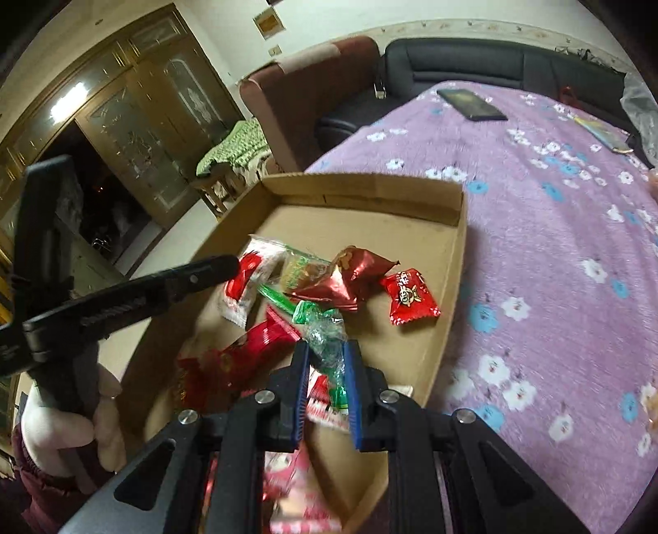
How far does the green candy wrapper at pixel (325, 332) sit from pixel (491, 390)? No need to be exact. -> Roughly 0.10 m in a straight line.
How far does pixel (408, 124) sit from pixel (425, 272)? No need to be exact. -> Roughly 0.27 m in a straight line.
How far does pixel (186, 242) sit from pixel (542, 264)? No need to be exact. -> Roughly 2.47 m in a straight line.
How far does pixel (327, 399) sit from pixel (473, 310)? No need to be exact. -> Roughly 0.11 m in a straight line.
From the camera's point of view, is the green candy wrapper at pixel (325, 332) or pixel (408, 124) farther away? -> My answer is pixel (408, 124).
